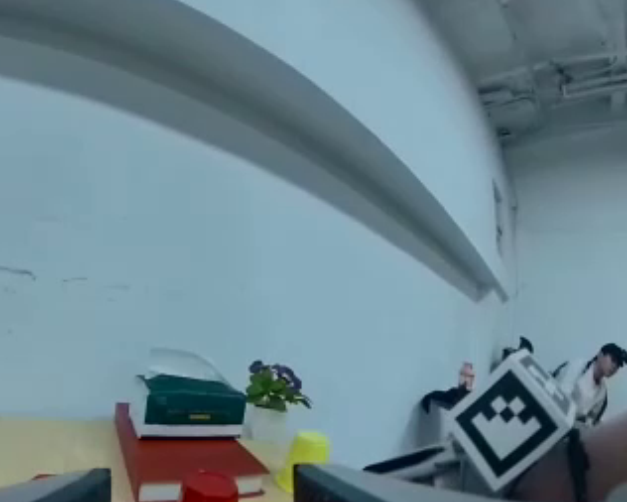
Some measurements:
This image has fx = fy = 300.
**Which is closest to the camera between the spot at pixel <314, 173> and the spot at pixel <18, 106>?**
the spot at pixel <18, 106>

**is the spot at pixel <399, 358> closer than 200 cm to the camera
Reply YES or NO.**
YES

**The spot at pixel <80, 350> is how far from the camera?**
36.6 cm

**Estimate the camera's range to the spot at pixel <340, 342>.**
90.5 cm

